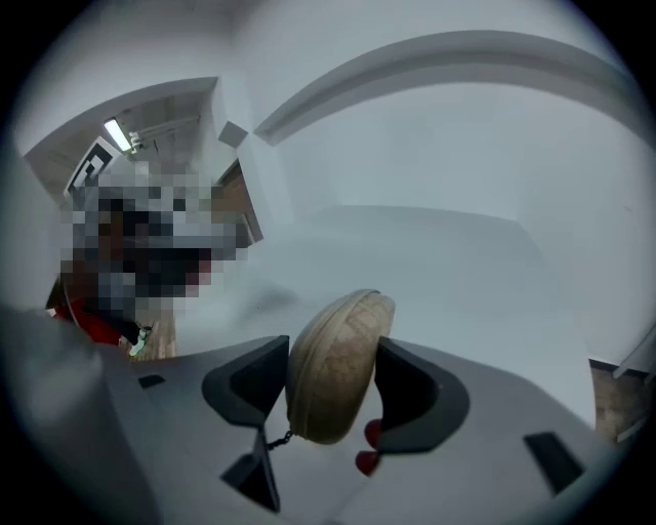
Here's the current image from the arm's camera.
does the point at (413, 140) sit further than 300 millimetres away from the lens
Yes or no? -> yes
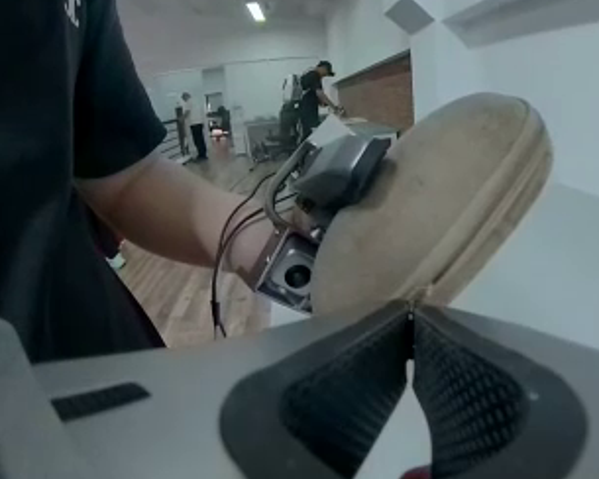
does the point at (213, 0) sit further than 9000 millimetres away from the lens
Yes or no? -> no
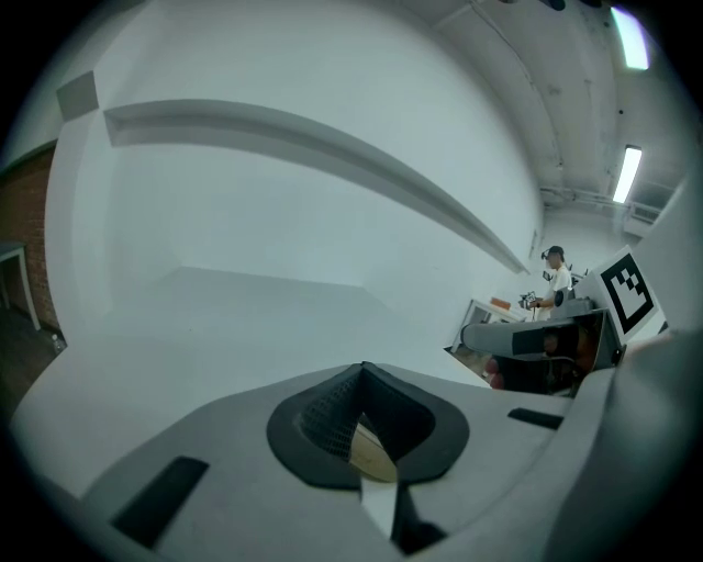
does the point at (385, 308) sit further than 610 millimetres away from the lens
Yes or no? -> yes
